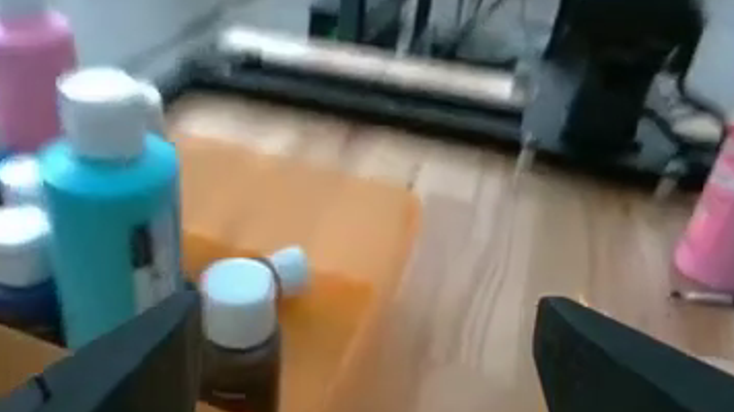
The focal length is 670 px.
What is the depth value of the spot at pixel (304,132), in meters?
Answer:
0.570 m.
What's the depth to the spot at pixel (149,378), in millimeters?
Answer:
79 mm.
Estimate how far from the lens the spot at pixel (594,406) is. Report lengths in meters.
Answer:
0.090 m.
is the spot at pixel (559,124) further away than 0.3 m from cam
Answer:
Yes.
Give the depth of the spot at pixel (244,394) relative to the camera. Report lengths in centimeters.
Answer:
24.4 cm.
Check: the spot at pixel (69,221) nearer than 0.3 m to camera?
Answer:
Yes.
